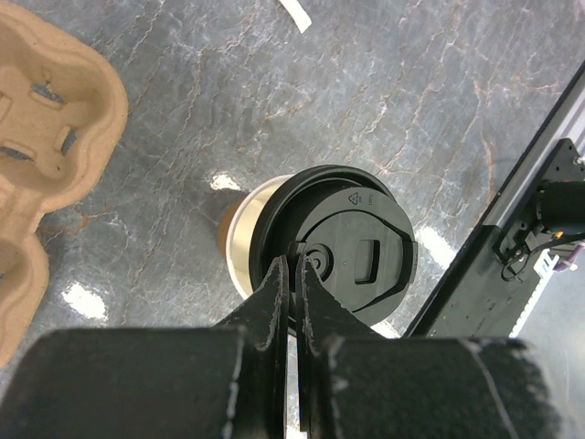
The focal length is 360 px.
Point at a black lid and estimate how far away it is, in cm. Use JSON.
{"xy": [332, 214], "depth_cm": 15.7}
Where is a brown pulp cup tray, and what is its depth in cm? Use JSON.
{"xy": [64, 102], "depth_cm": 24.1}
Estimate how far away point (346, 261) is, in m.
0.163
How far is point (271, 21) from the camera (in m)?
0.303
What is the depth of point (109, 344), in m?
0.034
